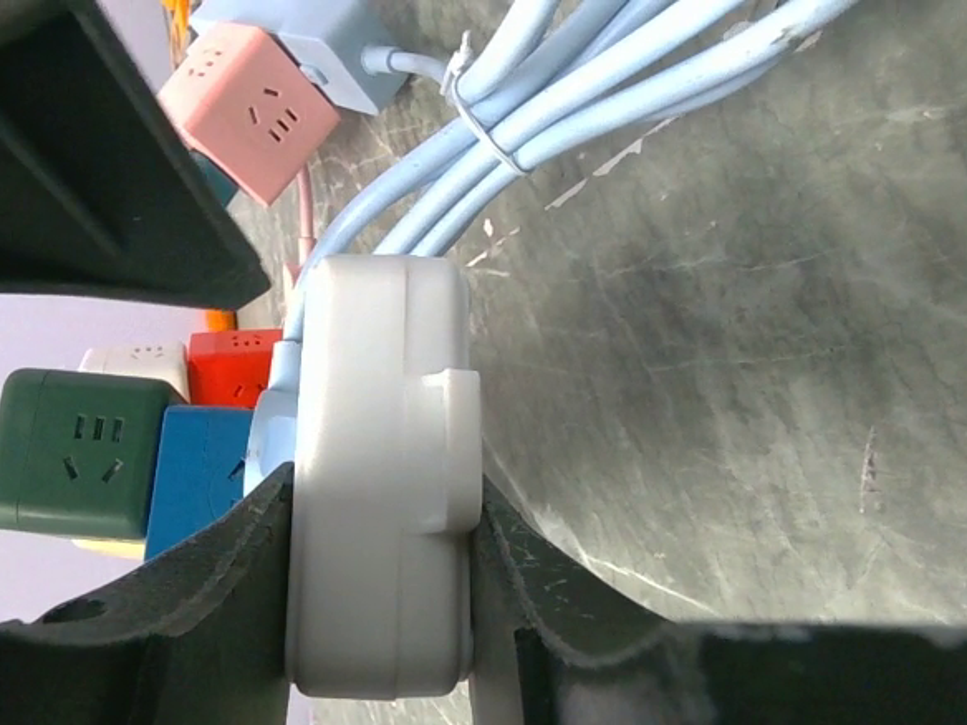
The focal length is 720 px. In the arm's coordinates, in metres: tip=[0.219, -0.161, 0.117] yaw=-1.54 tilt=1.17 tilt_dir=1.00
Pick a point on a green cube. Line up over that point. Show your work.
Green cube: pixel (72, 459)
Spot straight below the gripper: (744, 410)
Error right in the picture ≈ -0.132 m
Error up in the picture ≈ -0.036 m
Picture right, in the arm's axes = (cos(yaw), sin(yaw)) = (cos(-1.54), sin(-1.54)) = (0.031, -1.000)
Picture up, in the arm's axes = (-sin(yaw), cos(yaw)) = (1.000, 0.031)
Move = error right · picture right + error up · picture up = -0.132 · (0.031, -1.000) + (-0.036) · (1.000, 0.031) = (-0.040, 0.131) m
New position = tip + move = (0.219, -0.161) + (-0.040, 0.131) = (0.179, -0.030) m
Distance to move = √((-0.040)² + 0.131²) = 0.137 m
Already lined up (within 0.02 m)? 0.137 ≥ 0.02, so no
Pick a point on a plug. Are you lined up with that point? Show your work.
Plug: pixel (242, 103)
Spot straight below the gripper: (744, 410)
Error right in the picture ≈ -0.232 m
Error up in the picture ≈ 0.086 m
Picture right, in the arm's axes = (cos(yaw), sin(yaw)) = (cos(-1.54), sin(-1.54)) = (0.031, -1.000)
Picture up, in the arm's axes = (-sin(yaw), cos(yaw)) = (1.000, 0.031)
Move = error right · picture right + error up · picture up = -0.232 · (0.031, -1.000) + 0.086 · (1.000, 0.031) = (0.079, 0.235) m
New position = tip + move = (0.219, -0.161) + (0.079, 0.235) = (0.298, 0.074) m
Distance to move = √(0.079² + 0.235²) = 0.248 m
Lined up (within 0.02 m)? 0.248 ≥ 0.02, so no
